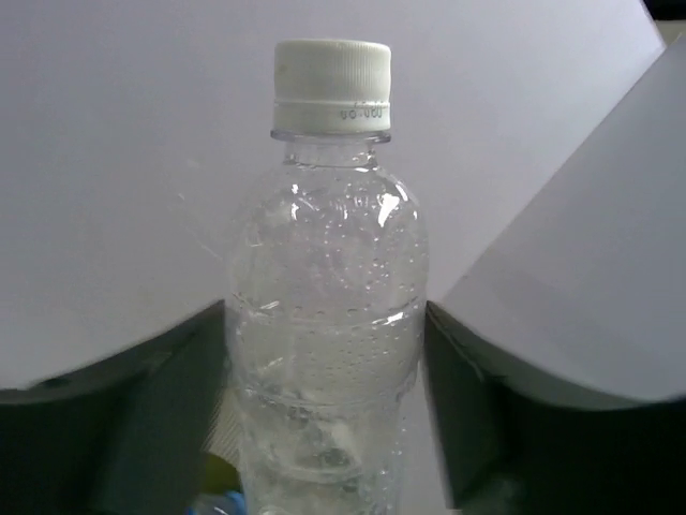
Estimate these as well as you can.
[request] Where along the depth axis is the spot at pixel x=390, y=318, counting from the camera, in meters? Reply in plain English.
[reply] 0.138 metres or so.
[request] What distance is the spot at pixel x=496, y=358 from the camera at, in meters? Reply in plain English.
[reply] Looks like 0.093 metres.
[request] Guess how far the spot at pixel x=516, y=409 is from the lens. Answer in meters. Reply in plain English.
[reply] Maybe 0.067 metres.
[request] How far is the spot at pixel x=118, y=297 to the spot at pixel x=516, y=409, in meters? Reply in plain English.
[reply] Around 0.561 metres, point to point.
